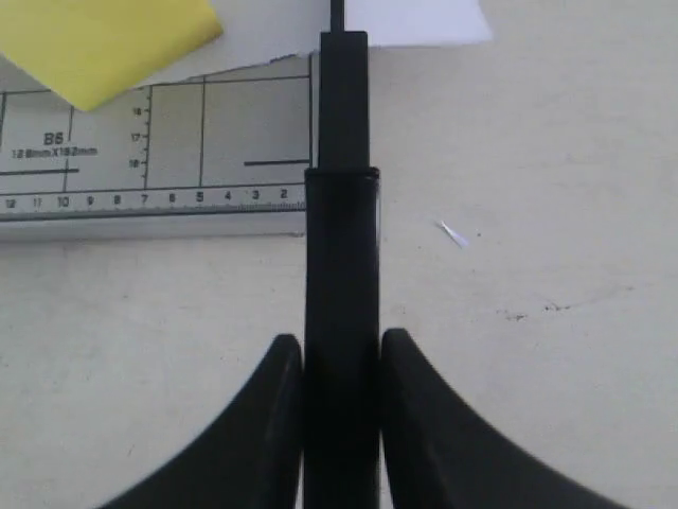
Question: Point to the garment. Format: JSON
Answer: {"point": null}

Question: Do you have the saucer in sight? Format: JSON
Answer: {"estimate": false}

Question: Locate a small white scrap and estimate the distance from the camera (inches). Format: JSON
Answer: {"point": [453, 233], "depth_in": 8.2}

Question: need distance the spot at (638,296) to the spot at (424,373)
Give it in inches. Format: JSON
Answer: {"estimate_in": 5.8}

